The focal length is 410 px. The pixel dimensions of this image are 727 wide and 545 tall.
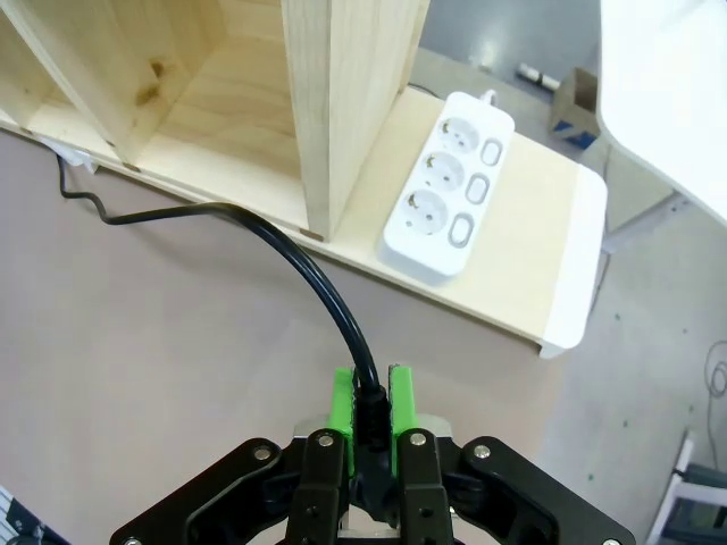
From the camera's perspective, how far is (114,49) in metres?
0.233

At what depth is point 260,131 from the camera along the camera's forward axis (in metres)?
0.346

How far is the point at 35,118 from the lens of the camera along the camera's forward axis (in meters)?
0.334

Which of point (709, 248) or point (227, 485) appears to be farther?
point (709, 248)

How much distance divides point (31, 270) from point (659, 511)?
2.022 m

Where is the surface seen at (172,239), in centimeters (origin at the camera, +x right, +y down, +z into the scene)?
(-19.6, -4.4, 38.7)

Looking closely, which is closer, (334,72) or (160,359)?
(334,72)

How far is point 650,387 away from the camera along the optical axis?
1.297m

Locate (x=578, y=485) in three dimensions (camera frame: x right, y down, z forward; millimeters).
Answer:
(761, 724, 1203)

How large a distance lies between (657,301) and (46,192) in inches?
73.56

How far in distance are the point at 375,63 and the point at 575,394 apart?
1388 millimetres

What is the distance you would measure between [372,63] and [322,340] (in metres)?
0.250

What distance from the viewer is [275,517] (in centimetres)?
10.0

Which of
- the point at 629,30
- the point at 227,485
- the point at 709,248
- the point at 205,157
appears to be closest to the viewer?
the point at 227,485

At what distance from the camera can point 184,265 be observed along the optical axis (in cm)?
38.3

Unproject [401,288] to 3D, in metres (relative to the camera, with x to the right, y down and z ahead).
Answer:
(0.035, 0.007, 0.394)

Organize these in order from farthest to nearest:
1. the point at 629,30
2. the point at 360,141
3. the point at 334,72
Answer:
the point at 629,30, the point at 360,141, the point at 334,72

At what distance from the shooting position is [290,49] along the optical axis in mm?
135

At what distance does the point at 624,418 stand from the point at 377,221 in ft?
4.708

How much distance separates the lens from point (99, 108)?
252mm

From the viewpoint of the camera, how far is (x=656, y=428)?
1.263 meters

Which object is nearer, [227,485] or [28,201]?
[227,485]

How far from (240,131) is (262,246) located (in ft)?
0.374
